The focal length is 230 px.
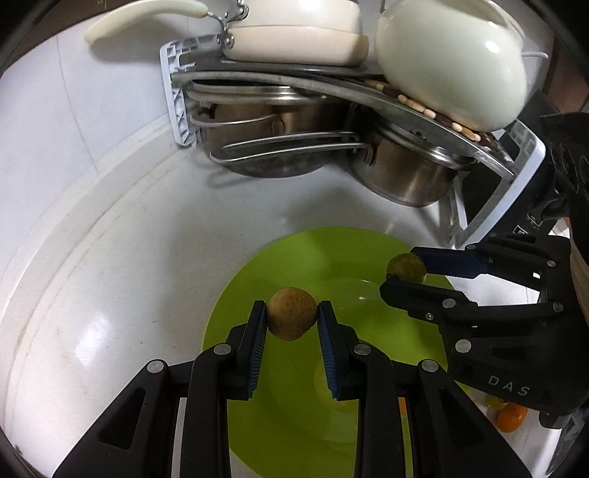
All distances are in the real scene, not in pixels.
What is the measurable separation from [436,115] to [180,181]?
285 mm

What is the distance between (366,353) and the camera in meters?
0.071

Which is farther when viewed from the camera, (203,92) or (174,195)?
(174,195)

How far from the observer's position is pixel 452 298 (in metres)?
0.089

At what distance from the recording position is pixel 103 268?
175mm

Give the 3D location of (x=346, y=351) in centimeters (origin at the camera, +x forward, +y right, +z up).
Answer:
(7.5, 2.0, -3.7)

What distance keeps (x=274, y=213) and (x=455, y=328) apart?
0.192 m

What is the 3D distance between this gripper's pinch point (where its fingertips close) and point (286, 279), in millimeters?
47

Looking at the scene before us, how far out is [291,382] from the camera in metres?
0.137

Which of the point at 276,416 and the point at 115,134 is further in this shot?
the point at 115,134

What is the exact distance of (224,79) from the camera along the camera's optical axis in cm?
16.8

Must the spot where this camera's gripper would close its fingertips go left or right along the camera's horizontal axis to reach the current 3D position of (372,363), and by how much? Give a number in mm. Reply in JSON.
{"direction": "right", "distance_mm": 27}

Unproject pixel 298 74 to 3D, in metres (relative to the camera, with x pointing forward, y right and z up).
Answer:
(0.153, 0.006, 0.151)

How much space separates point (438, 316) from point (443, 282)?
108 mm

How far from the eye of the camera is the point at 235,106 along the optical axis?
0.175m

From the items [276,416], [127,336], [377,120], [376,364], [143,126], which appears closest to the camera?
[376,364]

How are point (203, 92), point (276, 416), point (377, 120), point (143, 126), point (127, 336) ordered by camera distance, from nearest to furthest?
1. point (276, 416)
2. point (127, 336)
3. point (203, 92)
4. point (377, 120)
5. point (143, 126)

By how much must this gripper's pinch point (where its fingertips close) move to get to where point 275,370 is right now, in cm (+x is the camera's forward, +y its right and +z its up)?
(1.1, -1.1, -4.9)

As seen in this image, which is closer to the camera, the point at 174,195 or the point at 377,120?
the point at 377,120

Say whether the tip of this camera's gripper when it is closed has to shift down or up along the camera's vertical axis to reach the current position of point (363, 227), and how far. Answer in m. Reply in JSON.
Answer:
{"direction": "up", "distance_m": 0.057}

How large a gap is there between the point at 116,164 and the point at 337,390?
31.2cm

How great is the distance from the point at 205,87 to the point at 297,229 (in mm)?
173

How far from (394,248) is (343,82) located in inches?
6.20

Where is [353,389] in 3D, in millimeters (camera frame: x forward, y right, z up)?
(61, 20, -45)

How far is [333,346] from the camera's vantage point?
0.078m

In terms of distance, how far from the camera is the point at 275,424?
4.54 inches

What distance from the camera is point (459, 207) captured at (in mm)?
229
